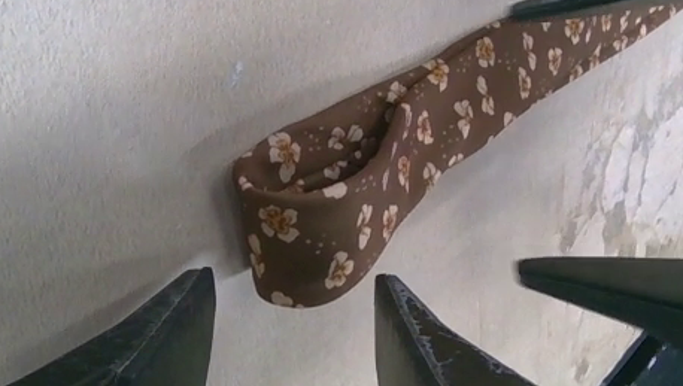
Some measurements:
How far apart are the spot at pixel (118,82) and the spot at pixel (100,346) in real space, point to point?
7.0 cm.
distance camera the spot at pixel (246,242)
16.7 cm.
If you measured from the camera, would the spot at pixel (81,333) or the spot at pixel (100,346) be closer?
The spot at pixel (100,346).
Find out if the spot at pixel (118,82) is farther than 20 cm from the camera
Nope.
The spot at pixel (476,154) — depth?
24.1 cm.
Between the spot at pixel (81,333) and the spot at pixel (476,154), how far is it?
15.2 cm.
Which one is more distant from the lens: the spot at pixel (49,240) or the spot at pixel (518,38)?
The spot at pixel (518,38).
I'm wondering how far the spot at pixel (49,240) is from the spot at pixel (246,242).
4.8 cm.
